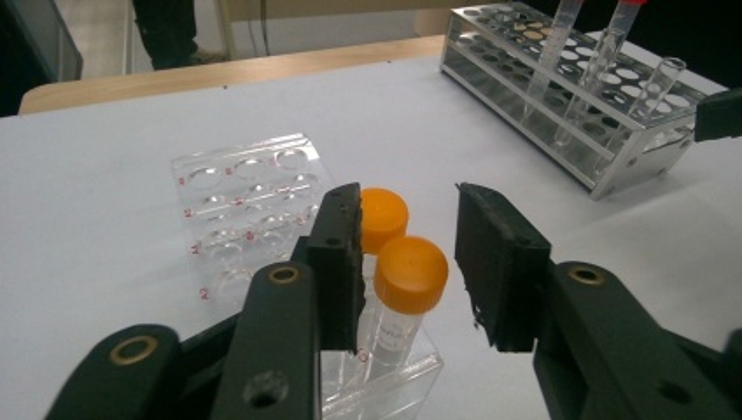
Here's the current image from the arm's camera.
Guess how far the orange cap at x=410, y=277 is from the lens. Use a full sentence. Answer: The orange cap at x=410, y=277 lies at roughly 9.8 centimetres from the camera.
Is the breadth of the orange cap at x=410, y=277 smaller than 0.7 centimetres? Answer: no
